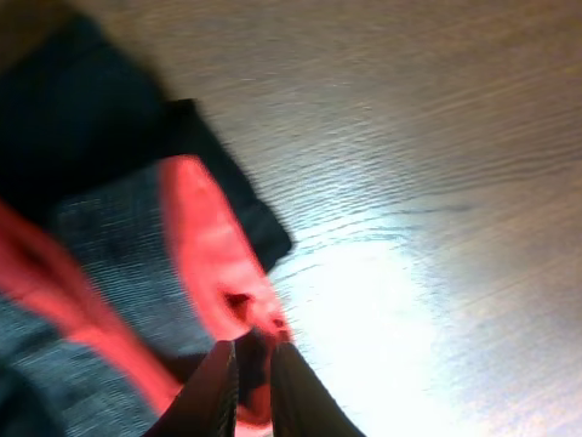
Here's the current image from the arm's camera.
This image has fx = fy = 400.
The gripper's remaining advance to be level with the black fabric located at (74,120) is 3.1 inches.
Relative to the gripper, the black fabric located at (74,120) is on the left.
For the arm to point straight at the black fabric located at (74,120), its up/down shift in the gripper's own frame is 1.7 inches up.
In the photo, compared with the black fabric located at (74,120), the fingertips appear lower.
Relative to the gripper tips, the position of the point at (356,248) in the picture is higher.
